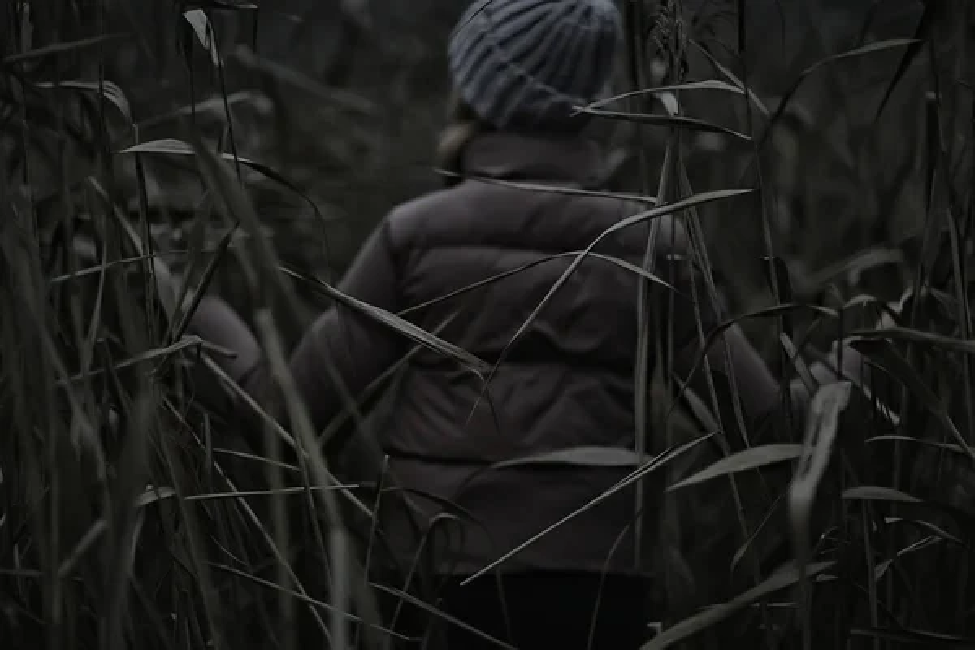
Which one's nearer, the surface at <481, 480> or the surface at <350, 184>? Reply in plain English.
Between the surface at <350, 184> and the surface at <481, 480>, the nearer to the camera turns out to be the surface at <481, 480>.

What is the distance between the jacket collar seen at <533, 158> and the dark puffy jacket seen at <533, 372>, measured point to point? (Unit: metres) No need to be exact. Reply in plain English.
Straight-line distance, the jacket collar seen at <533, 158> to the dark puffy jacket seen at <533, 372>: 0.2 m.

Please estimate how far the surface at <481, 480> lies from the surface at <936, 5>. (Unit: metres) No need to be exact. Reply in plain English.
As the crow flies, the surface at <481, 480> to the surface at <936, 5> is 0.8 m.

